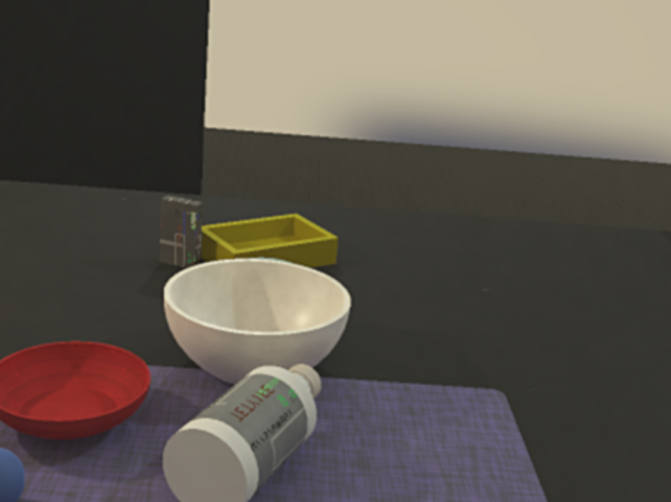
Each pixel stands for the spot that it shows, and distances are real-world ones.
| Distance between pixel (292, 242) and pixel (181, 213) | 13 centimeters |
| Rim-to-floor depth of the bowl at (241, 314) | 6 centimeters |
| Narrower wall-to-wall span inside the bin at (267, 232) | 8 centimeters |
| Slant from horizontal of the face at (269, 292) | 67° |
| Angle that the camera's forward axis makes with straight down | 69° |
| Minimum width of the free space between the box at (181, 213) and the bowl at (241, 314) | 14 centimeters |
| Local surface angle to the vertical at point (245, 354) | 14° |
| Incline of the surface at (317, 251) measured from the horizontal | 90° |
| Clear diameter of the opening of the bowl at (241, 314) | 15 centimeters |
